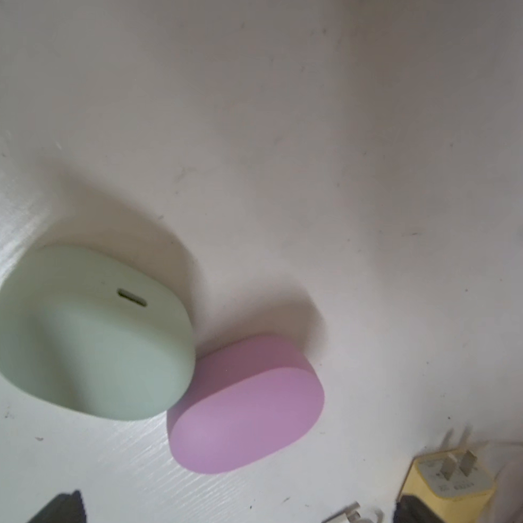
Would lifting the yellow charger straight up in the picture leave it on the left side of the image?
no
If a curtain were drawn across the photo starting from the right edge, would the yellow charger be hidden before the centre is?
yes
